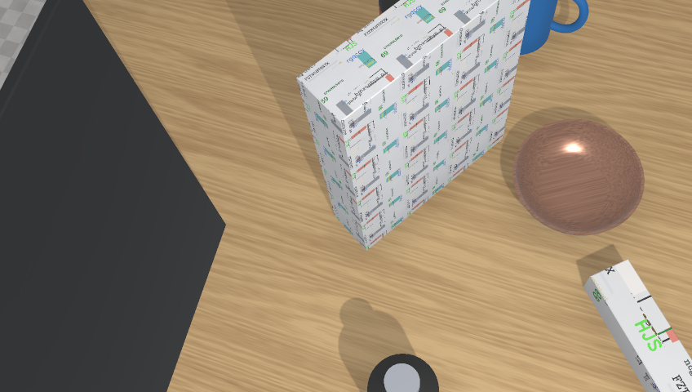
The box at (x=410, y=105) lies at a distance from the bowl at (x=578, y=176) of about 28.9cm.
The vector from point (x=190, y=307) to point (x=219, y=358) has a length of 11.4cm.
Point (x=593, y=283) is at a depth of 74.7cm.
The scene depth at the box at (x=410, y=105) is 62.4cm.
Going straight from point (x=593, y=283) to point (x=108, y=47) covers 51.3cm.
